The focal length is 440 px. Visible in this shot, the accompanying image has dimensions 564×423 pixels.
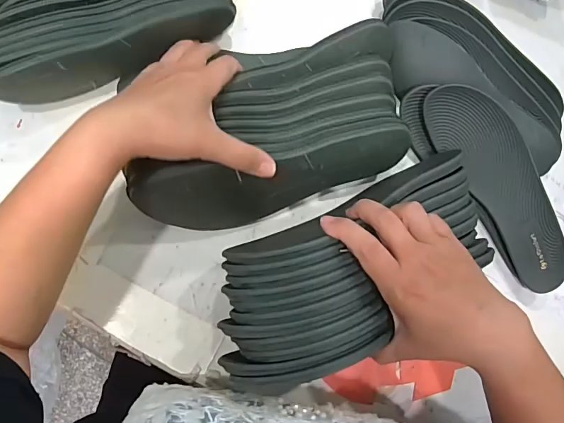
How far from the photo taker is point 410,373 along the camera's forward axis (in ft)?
1.34

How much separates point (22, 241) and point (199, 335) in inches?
7.59

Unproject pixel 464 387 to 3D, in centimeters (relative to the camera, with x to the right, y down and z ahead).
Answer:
(20.3, 18.8, 41.7)

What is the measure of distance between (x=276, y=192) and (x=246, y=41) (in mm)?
193

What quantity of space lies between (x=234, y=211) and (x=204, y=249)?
0.175 feet

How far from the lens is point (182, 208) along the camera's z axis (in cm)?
35.6

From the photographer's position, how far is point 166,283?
0.39m

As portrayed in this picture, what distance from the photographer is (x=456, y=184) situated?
0.39 m

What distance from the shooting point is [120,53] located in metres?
0.36

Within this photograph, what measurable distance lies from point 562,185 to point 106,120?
0.55 m

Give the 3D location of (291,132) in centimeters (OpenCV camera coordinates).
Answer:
(0.8, -6.6, 36.1)

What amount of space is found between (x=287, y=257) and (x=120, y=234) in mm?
169

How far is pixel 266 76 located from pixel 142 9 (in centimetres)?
13.4

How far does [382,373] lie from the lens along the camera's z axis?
0.40 metres

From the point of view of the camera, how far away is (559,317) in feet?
1.50

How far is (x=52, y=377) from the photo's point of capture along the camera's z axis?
943 millimetres

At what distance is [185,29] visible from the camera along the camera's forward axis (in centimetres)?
38.0

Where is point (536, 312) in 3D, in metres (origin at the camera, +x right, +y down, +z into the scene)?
(0.315, 0.121, 0.458)
